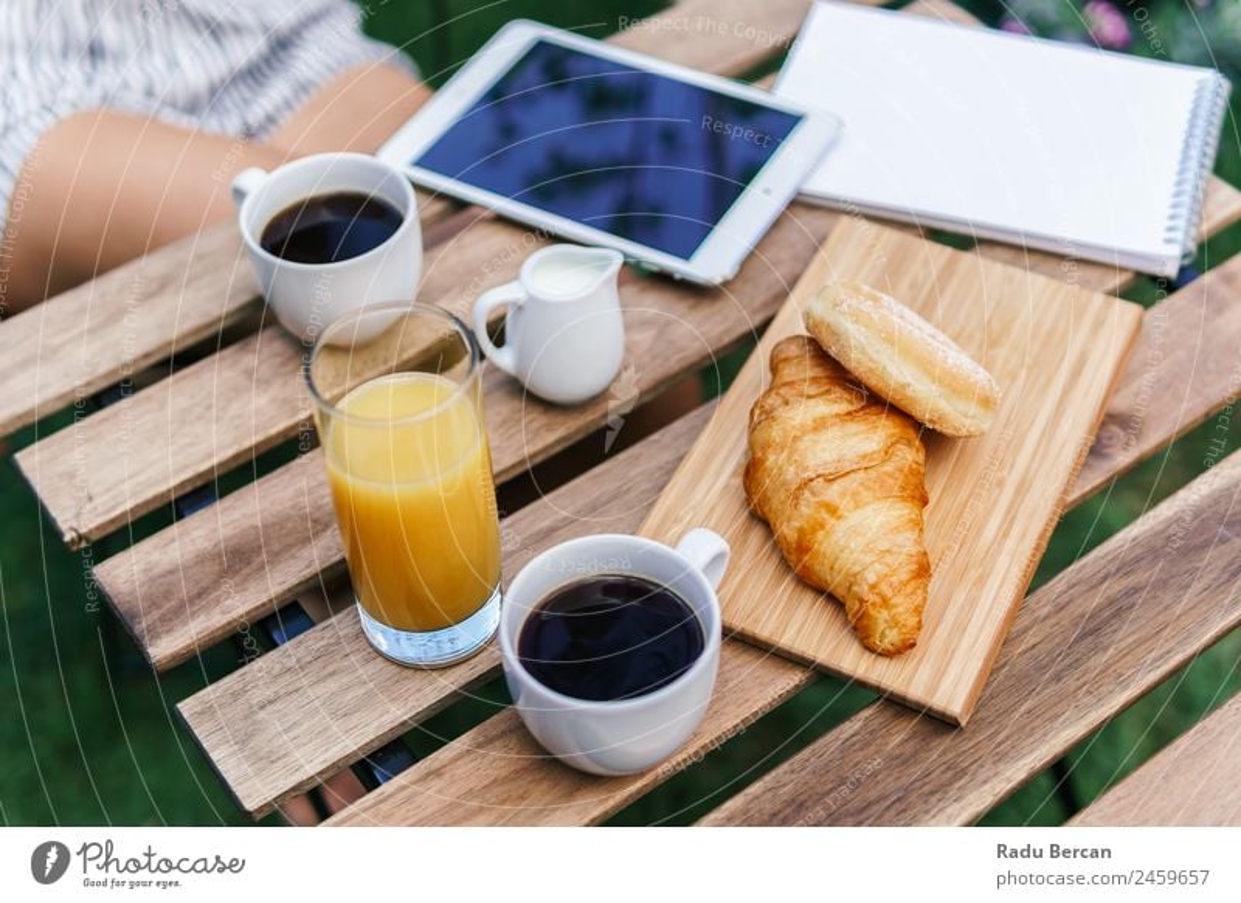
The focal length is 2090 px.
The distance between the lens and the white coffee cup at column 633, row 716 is 0.75 m.
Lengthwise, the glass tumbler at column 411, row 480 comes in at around 0.14 m.
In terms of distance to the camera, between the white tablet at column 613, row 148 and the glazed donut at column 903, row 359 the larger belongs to the white tablet.
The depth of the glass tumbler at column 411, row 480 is 0.77 m.
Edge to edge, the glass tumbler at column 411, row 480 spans 0.06 m.
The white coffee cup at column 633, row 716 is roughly 0.09 m across.
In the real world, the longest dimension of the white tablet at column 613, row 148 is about 0.19 m.
